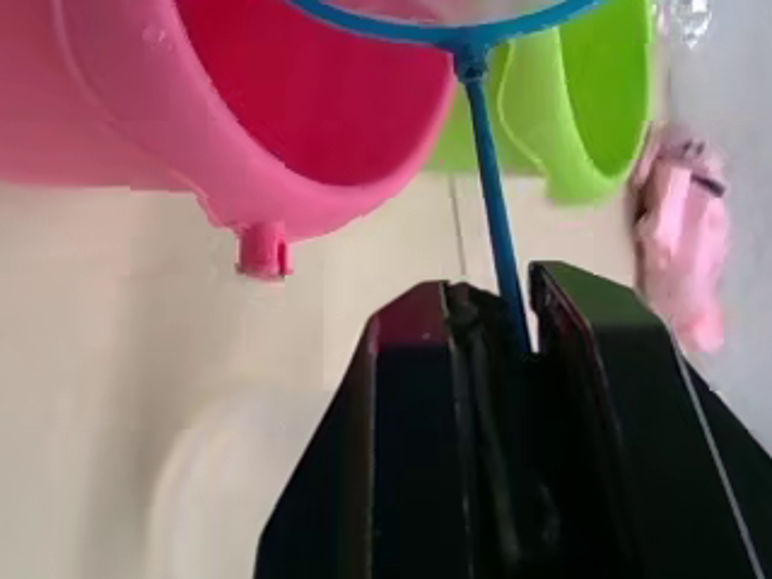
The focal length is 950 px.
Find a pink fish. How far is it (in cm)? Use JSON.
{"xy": [676, 177], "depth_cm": 69.9}
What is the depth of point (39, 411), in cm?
24.1
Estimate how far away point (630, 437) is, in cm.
6.4
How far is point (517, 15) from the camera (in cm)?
16.2
